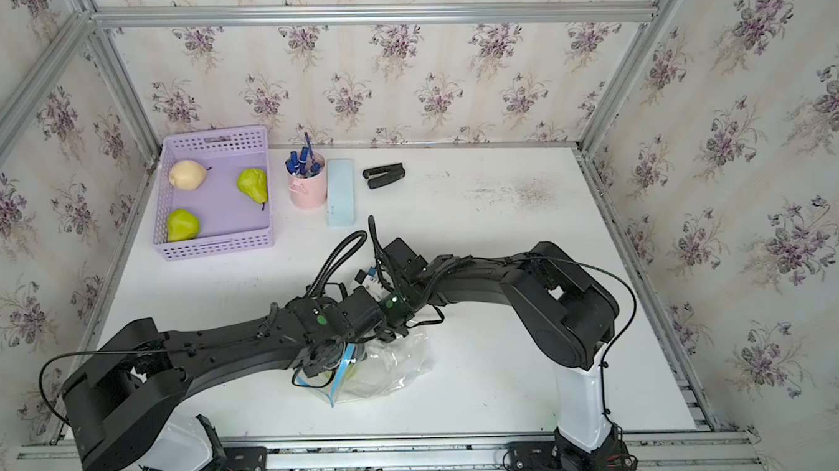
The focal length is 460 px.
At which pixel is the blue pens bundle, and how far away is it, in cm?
(304, 163), 107.4 cm
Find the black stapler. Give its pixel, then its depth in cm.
(384, 174), 113.4 cm
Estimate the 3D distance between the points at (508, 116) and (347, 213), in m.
0.52
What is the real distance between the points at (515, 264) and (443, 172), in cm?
61.6
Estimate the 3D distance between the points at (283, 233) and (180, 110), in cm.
43.1
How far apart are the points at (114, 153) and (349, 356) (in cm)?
76.8
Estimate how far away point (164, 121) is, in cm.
119.6
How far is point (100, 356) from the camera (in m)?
0.45
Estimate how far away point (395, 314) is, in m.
0.82
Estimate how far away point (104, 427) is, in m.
0.42
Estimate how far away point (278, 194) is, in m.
1.14
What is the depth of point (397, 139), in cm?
126.4
